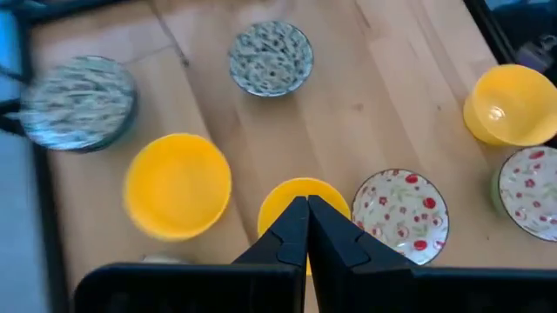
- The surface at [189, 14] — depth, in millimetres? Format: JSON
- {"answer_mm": 480}
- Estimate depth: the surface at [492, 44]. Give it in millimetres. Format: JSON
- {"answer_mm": 465}
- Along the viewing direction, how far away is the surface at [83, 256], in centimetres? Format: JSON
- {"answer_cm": 38.8}
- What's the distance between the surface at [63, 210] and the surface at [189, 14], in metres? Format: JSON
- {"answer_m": 0.368}
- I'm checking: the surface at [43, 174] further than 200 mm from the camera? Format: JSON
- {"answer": true}
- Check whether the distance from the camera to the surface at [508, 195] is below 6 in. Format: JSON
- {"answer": false}
